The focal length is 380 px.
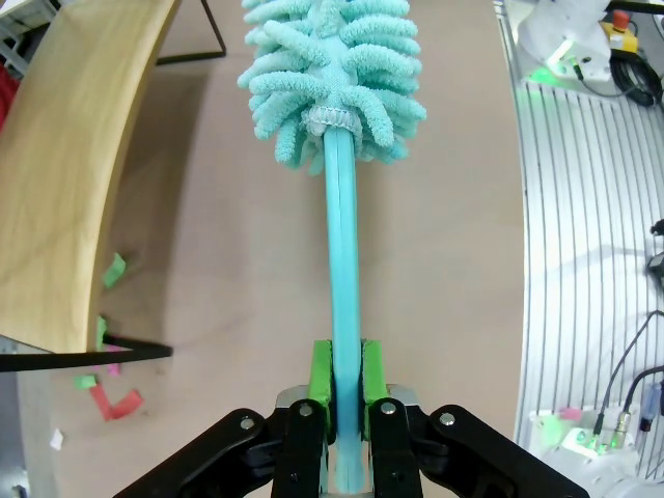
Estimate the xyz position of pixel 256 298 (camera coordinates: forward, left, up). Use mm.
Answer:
(401, 88, -46)

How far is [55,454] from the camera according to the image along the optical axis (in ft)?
1.203

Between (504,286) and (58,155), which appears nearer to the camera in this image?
(58,155)

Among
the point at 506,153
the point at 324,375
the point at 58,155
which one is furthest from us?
the point at 506,153

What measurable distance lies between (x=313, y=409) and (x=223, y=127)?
0.417 meters

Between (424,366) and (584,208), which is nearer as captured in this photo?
(424,366)

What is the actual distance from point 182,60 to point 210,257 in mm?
303

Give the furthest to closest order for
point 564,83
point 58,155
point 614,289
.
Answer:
point 564,83
point 614,289
point 58,155

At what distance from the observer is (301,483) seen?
7.7 centimetres

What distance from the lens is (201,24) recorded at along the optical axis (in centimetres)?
47.7

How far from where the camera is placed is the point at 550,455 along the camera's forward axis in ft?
1.518

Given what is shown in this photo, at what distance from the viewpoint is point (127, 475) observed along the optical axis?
14.30 inches

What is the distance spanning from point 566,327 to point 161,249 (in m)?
0.598

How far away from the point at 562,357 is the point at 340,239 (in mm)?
555

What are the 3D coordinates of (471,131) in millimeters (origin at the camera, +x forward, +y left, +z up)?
(431, -165, 154)

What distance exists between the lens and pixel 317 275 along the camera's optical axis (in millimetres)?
404

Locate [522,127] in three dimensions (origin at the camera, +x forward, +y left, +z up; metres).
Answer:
(0.586, -0.326, 0.228)

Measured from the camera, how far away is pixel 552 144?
0.578 m

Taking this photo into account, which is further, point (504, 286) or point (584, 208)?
point (584, 208)

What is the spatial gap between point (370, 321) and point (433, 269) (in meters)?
0.088

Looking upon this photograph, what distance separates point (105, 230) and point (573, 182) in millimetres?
679

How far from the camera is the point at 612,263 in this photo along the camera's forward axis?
0.535m

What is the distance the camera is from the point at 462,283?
39.7cm
